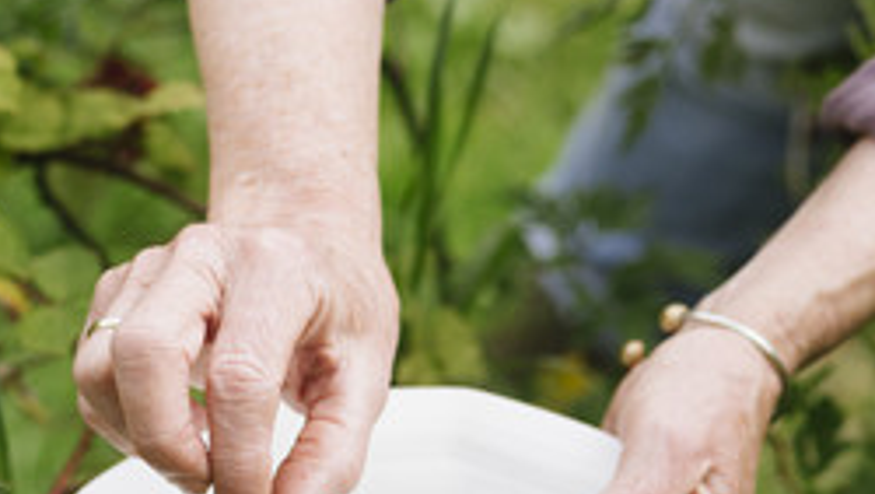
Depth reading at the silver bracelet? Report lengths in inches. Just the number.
43.5
